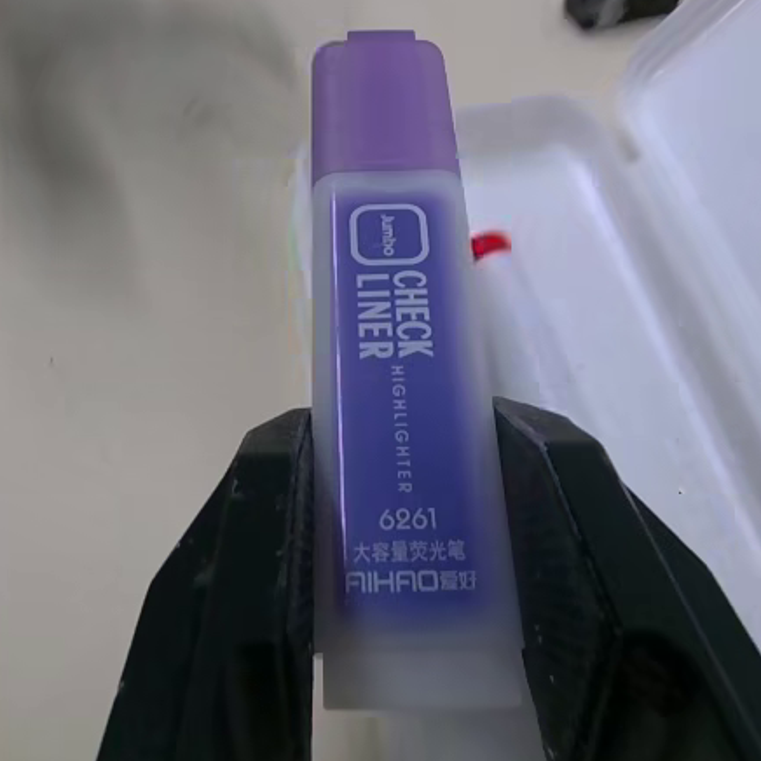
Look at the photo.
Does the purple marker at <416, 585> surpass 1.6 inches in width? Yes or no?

No.

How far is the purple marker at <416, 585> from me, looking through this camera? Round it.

About 8 centimetres.

